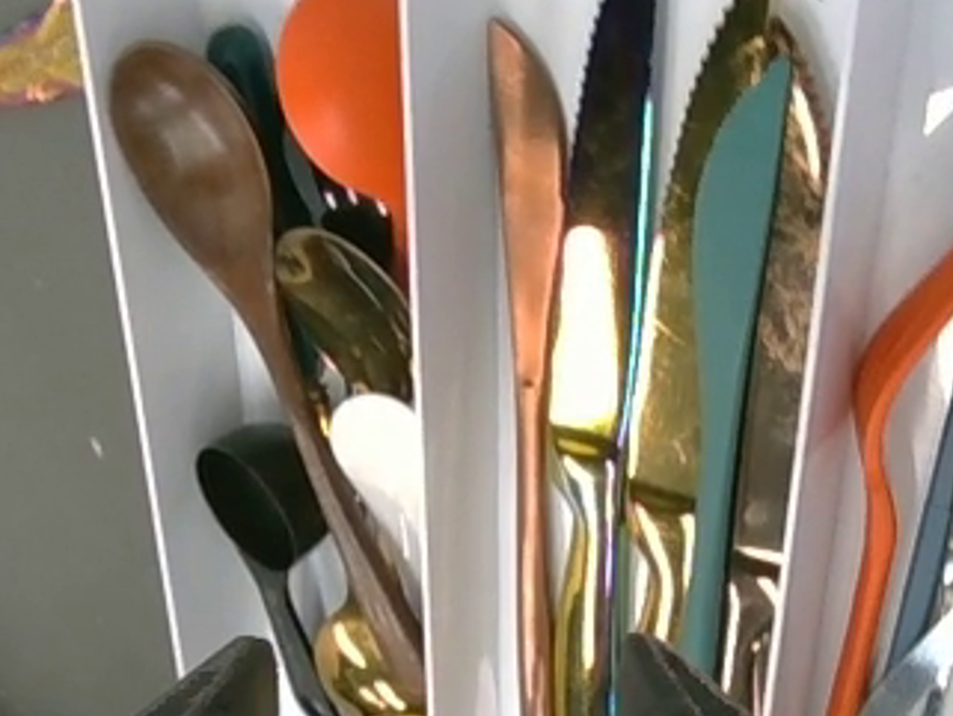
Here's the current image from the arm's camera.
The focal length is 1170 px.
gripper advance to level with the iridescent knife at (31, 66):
0.203 m
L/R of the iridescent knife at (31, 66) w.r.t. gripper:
left
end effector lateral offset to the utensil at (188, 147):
left by 0.056 m
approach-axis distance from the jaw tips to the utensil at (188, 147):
0.135 m
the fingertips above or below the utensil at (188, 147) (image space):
below
